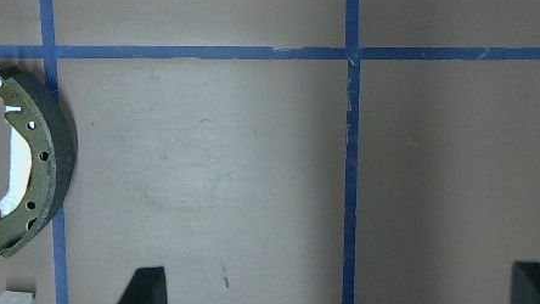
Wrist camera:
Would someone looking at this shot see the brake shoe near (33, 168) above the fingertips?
Yes.
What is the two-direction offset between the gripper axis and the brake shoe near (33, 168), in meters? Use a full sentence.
The alignment correction needed for the brake shoe near (33, 168) in the tool frame is 0.216 meters left and 0.048 meters down.
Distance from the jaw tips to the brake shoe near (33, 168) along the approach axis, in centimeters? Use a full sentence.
The forward offset of the brake shoe near (33, 168) from the gripper's fingertips along the gripper's pointing direction is 27.5 centimeters.
